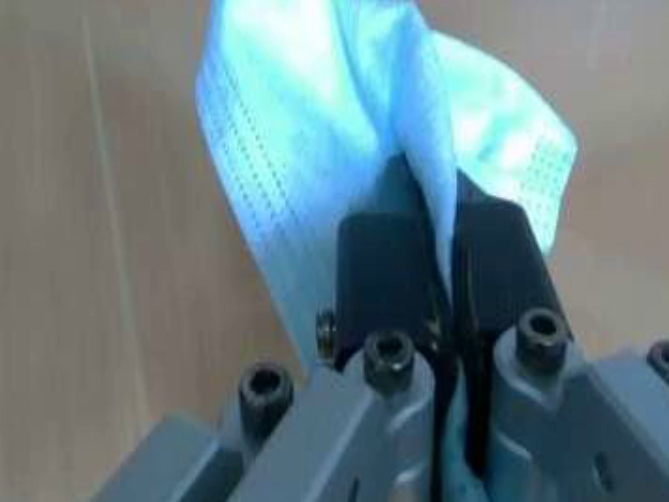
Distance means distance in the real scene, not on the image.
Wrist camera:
The straight-line distance between point column 132, row 202 and point column 414, row 158 is 17.7 centimeters.
The depth at point column 14, row 497 is 22.4 centimeters.
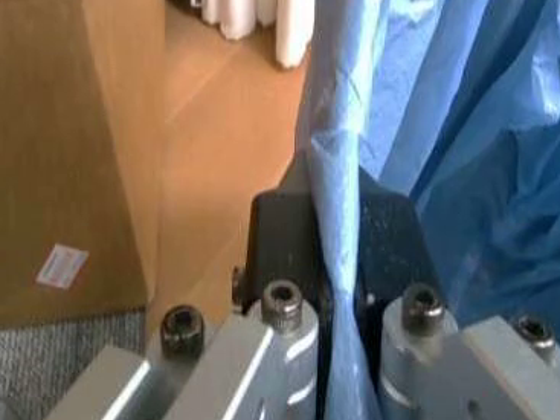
The straight-line distance between point column 290, row 206 and point column 337, row 321 is 2.6 centimeters.
The depth at point column 475, row 368 is 7.6 centimeters.
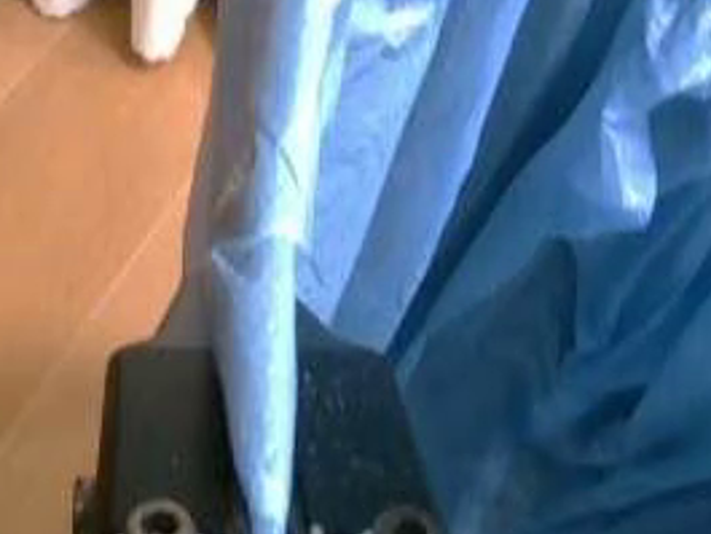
The straight-line distance between point column 116, row 261 and point column 495, row 304 is 35.1 centimeters.
The depth at point column 116, row 261 is 53.5 centimeters.
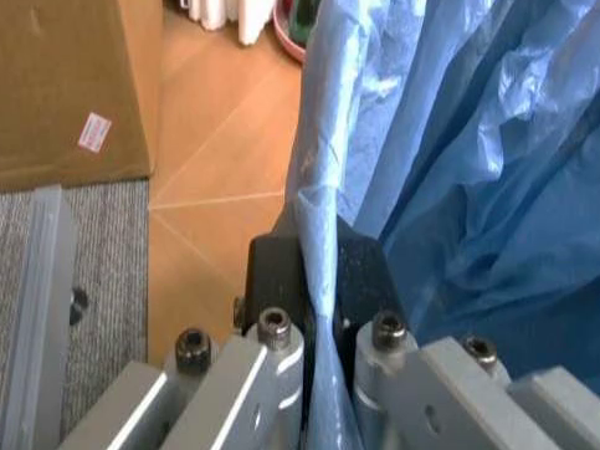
The straight-line distance between point column 214, row 388 and point column 283, row 1 is 80.7 centimeters.
The depth at point column 186, row 144 is 62.8 centimeters.
